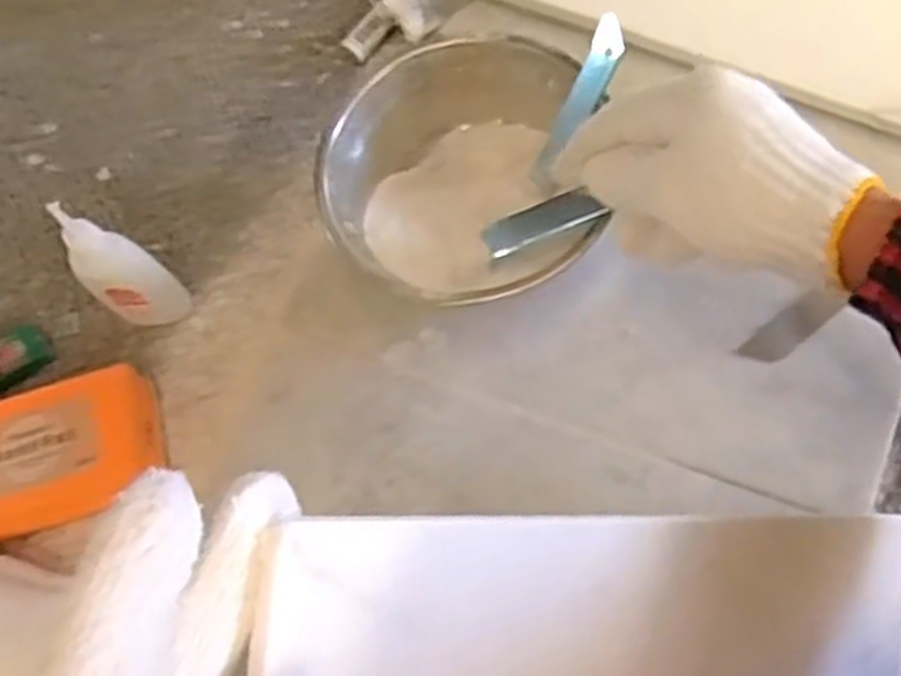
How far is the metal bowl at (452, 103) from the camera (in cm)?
49.7
